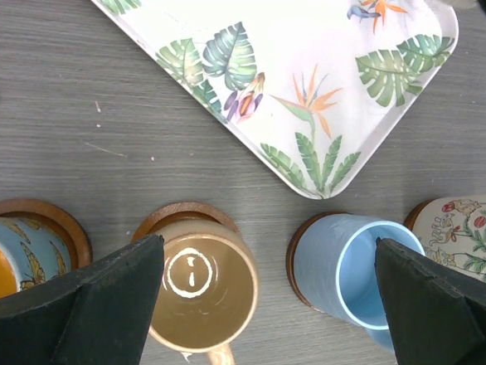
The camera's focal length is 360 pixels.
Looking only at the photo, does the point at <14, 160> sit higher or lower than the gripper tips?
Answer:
higher
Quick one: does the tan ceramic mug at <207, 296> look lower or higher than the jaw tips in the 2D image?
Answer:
lower
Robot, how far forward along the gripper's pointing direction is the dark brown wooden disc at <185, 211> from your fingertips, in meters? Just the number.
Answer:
0.127
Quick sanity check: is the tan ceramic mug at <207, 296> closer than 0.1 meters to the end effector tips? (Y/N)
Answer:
N
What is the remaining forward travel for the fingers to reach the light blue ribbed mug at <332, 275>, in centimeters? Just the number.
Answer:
5.9
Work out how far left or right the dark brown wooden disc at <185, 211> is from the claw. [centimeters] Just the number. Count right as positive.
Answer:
-8.1
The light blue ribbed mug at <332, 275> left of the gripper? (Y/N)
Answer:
N
